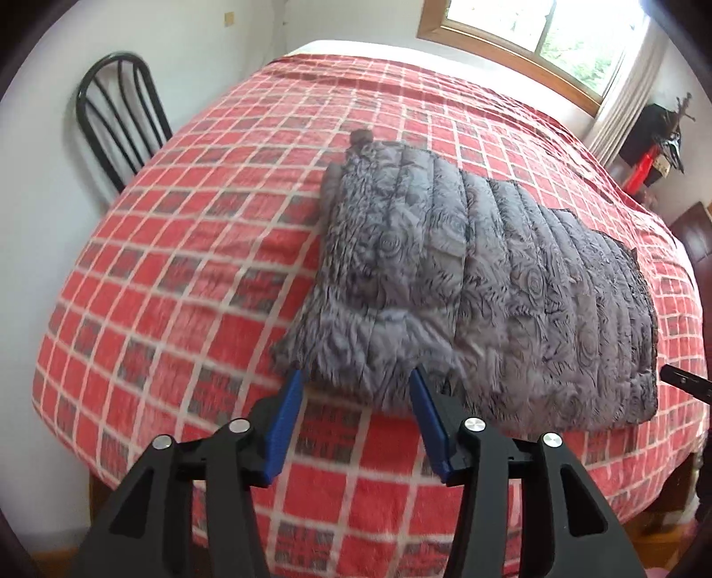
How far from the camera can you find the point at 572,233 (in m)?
0.23

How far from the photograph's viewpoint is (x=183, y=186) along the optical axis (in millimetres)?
290

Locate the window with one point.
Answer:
(547, 40)

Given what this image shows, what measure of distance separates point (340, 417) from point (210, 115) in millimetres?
561

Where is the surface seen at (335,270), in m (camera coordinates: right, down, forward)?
(-0.014, -0.021, 0.184)

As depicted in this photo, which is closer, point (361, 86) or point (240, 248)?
point (240, 248)

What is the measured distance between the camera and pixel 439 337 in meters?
0.17

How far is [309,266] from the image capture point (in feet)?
0.79

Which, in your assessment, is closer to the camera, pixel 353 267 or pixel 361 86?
pixel 353 267

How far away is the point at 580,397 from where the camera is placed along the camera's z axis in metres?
0.16

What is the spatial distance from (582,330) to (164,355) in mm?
365

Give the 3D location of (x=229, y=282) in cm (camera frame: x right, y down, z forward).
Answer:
(-11.5, -1.9, 23.1)

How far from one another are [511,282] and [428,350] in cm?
8.6

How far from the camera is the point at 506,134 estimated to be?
0.42 meters

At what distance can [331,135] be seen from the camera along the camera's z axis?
13.58 inches

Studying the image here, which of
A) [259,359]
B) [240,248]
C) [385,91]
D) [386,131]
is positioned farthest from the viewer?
[385,91]

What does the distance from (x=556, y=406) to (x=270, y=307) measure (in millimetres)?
248

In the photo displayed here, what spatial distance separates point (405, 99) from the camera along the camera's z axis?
1.416ft

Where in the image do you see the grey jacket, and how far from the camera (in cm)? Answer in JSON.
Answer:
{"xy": [467, 284], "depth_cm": 18.1}
